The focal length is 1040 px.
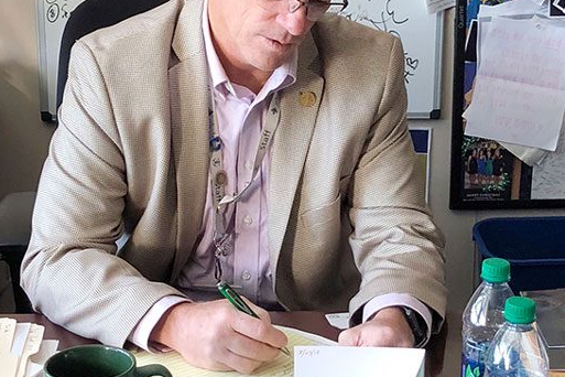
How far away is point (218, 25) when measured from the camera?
159 cm

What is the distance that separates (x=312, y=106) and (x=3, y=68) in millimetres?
1267

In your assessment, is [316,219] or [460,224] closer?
[316,219]

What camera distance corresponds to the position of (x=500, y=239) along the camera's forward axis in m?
2.74

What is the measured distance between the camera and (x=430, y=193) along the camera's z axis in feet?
9.13

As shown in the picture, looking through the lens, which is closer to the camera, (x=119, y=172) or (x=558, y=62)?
(x=119, y=172)

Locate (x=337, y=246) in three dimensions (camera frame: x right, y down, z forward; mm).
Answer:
(88, 92, 1664)

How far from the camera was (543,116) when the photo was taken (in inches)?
106

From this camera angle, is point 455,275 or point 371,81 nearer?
point 371,81

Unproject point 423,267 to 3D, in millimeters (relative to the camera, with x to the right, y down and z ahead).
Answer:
(200, 111, 1476)

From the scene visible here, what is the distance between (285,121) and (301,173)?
3.3 inches

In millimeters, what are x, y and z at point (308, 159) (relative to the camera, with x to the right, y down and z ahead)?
(41, -45, 1606)

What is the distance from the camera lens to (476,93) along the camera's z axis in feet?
8.78

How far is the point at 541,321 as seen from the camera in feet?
4.30

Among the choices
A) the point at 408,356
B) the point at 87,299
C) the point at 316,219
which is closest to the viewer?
the point at 408,356

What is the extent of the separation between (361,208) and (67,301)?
50 cm

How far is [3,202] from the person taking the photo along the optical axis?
1799 millimetres

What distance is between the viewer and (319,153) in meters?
1.60

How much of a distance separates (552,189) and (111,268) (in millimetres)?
1666

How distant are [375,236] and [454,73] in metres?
1.18

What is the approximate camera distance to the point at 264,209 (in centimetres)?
164

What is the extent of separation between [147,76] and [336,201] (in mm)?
346

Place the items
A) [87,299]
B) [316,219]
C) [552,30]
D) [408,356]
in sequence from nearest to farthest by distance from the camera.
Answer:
[408,356]
[87,299]
[316,219]
[552,30]
